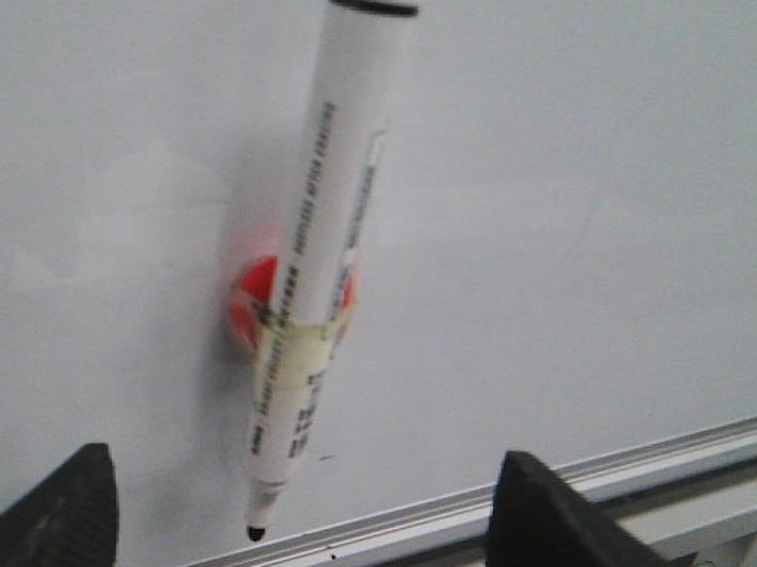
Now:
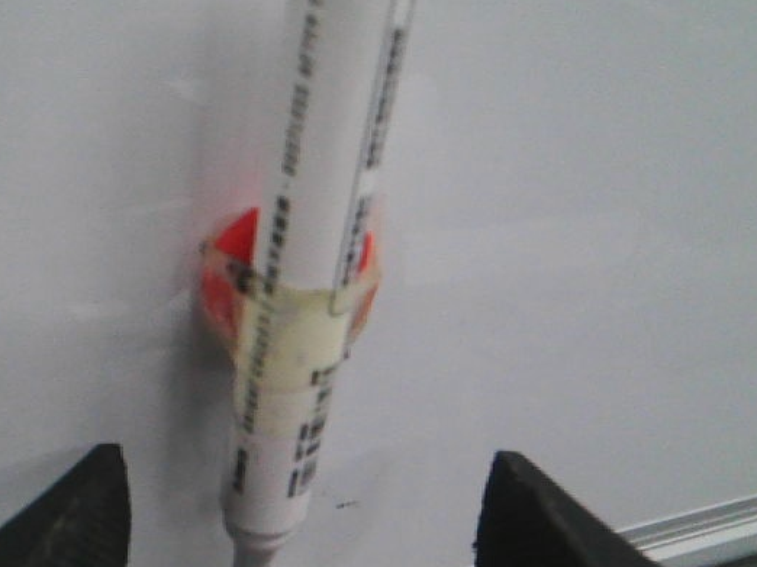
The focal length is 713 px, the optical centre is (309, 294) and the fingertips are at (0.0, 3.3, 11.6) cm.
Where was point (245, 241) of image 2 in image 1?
[265, 284]
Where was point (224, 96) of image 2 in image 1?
[252, 175]
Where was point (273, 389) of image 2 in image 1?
[282, 387]
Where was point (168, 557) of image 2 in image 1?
[196, 497]
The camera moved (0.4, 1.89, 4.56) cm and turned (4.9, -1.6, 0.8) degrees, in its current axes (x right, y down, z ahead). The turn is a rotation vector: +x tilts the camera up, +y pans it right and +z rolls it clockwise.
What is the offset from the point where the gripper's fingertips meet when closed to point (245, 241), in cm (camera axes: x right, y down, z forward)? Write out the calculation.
In image 1: (265, 284)
Lens distortion: small
Corrected for the turn = (265, 284) rotated by (-4.9, 1.6, -0.8) degrees = (285, 346)
Shift in y = 346 − 241 = 105 px
Pixels from centre = 346 − 294 = 52 px
Depth = (focal length × move down − pixels from centre × move ahead) ÷ shift = (713 × 1.89 − 52 × 4.56) ÷ 105 = (1347.57 − 237.12) ÷ 105 = 1110.45 ÷ 105 = 10.6 cm
Right of the camera = (x − centre x) × depth ÷ focal length = (245 − 309) × 10.6 ÷ 713 = -1.0 cm
Down from the camera = (y − centre y) × depth ÷ focal length = (241 − 294) × 10.6 ÷ 713 = -0.8 cm
From the fingertips = (right, down, depth) − fingertips = (-1.0, -0.8, 10.6) − (0.0, 3.3, 11.6) = (-1.0, -4.1, -1.0) cm
Between the fingers? no
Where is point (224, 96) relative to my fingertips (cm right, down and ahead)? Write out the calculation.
In image 1: (252, 175)
Lens distortion: small
Corrected for the turn = (252, 175) rotated by (-4.9, 1.6, -0.8) degrees = (271, 238)
Shift in y = 238 − 96 = 142 px
Pixels from centre = 238 − 294 = -56 px
Depth = (focal length × move down − pixels from centre × move ahead) ÷ shift = (713 × 1.89 − (-56) × 4.56) ÷ 142 = (1347.57 − (-255.36)) ÷ 142 = 1602.93 ÷ 142 = 11.3 cm
Right of the camera = (x − centre x) × depth ÷ focal length = (224 − 309) × 11.3 ÷ 713 = -1.3 cm
Down from the camera = (y − centre y) × depth ÷ focal length = (96 − 294) × 11.3 ÷ 713 = -3.1 cm
From the fingertips = (right, down, depth) − fingertips = (-1.3, -3.1, 11.3) − (0.0, 3.3, 11.6) = (-1.3, -6.4, -0.3) cm
Between the fingers? no
